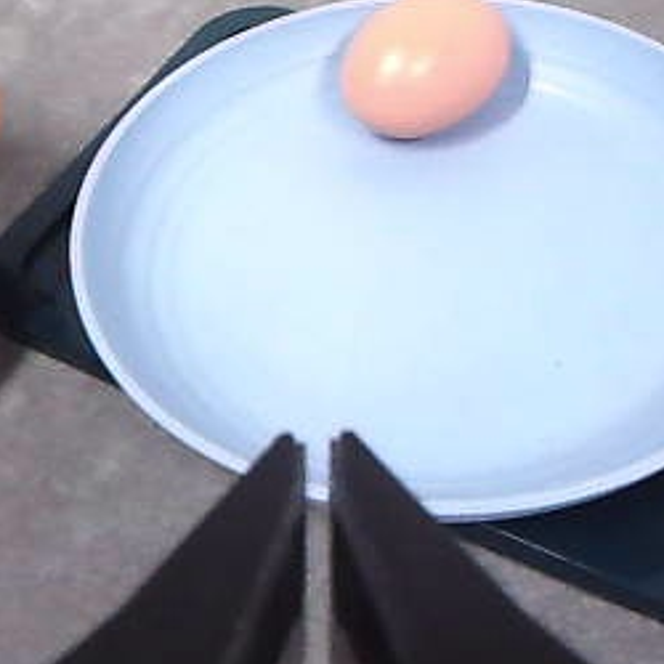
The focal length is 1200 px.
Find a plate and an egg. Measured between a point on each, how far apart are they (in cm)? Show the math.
Plate: at (540, 296), depth ≈ 33.2 cm
Egg: at (428, 57), depth ≈ 36.0 cm
Offset across the image ≈ 7.5 cm
Depth offset = 36.0 - 33.2 = 2.8 cm
Total distance = sqrt(offset across the image^2 + depth offset^2) = sqrt(7.5^2 + 2.8^2) = 8.0 cm
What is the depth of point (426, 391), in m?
0.312
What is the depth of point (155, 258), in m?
0.345
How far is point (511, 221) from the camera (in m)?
0.353
